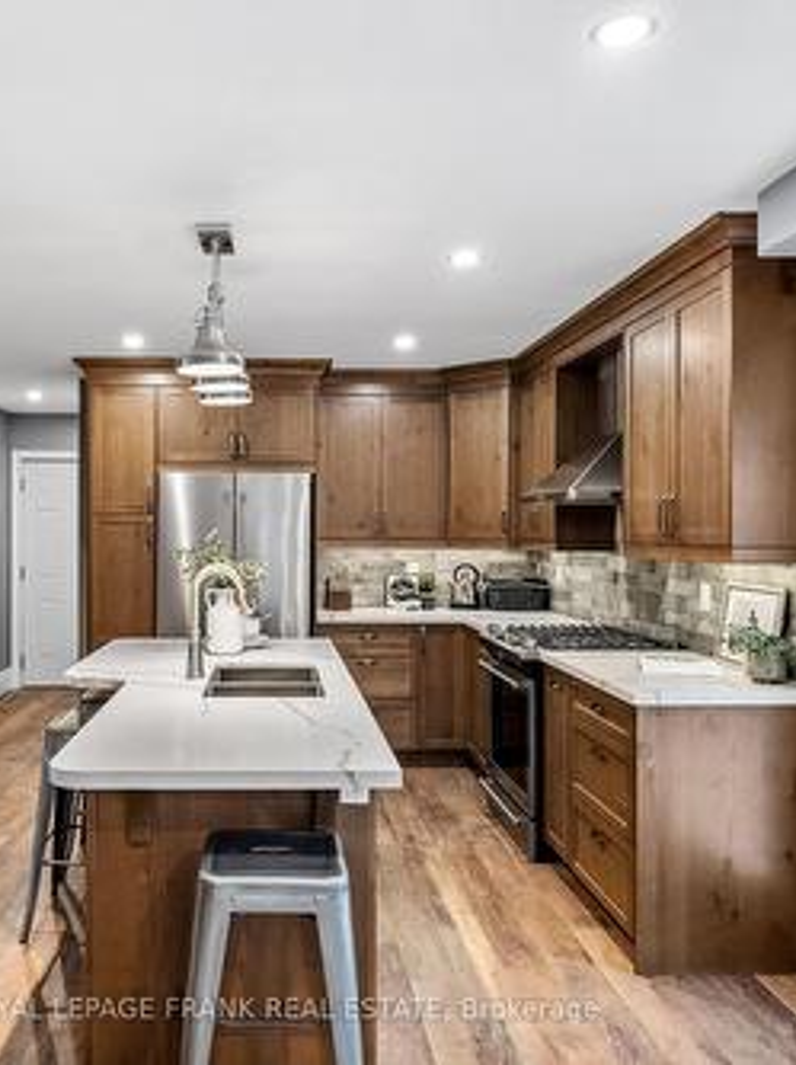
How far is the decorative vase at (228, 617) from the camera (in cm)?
372.7
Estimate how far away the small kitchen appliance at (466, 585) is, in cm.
608.2
